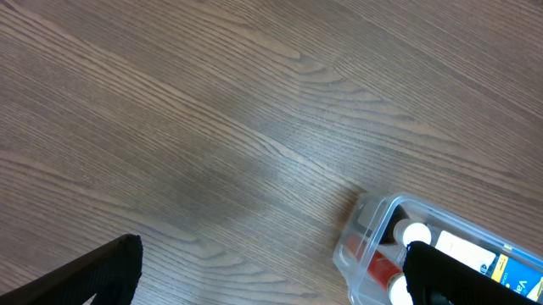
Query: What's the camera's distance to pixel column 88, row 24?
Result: Around 347 mm.
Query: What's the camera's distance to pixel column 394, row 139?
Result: Around 389 mm.
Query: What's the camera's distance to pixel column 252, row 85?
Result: Around 368 mm.
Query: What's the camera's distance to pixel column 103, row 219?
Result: Around 348 mm.
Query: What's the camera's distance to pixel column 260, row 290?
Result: Around 369 mm.
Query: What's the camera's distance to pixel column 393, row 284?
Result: Around 247 mm.
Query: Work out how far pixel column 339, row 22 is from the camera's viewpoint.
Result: It's about 382 mm away.
